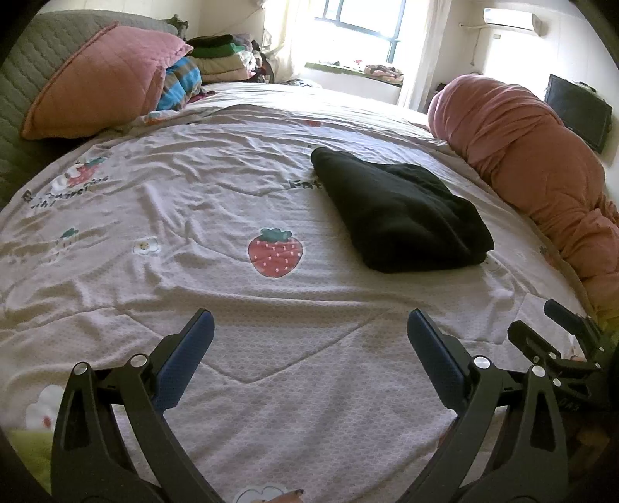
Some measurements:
The distance from the camera to the surface at [363, 295] comes out to 0.211 m.
The range from the camera to the surface at [448, 74] is 2.145 m.
The range from the camera to the surface at [226, 441] is 0.104 m.
The estimated depth of the surface at [314, 45] from the camera is 2.185 m.
In camera coordinates, the surface at [261, 187] has a depth of 0.340 m.
